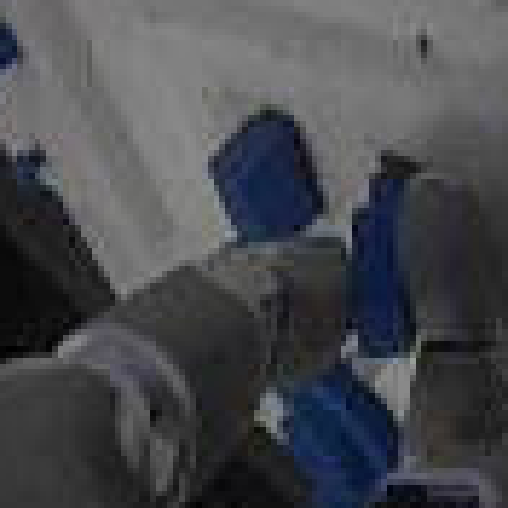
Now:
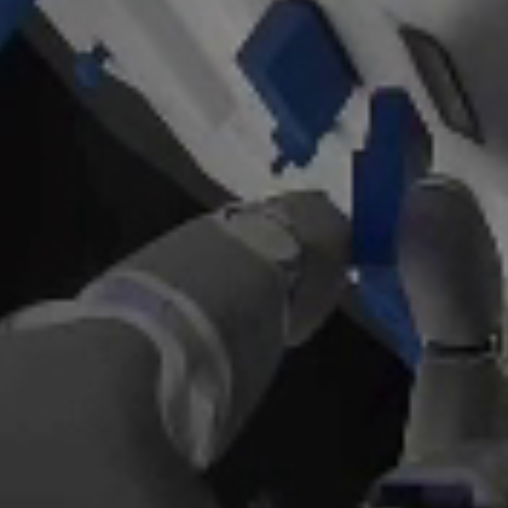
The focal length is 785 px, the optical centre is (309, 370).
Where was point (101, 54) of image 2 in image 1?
[37, 160]
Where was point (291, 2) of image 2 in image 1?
[268, 120]
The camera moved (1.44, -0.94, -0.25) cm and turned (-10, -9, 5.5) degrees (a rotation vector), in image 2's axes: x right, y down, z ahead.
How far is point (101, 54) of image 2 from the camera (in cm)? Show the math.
Match in image 1: (37, 160)
Lens distortion: too large to triangulate
Estimated depth: about 31.9 cm
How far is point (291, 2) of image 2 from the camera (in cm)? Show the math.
Match in image 1: (268, 120)
Lens distortion: too large to triangulate
Estimated depth: about 15.7 cm
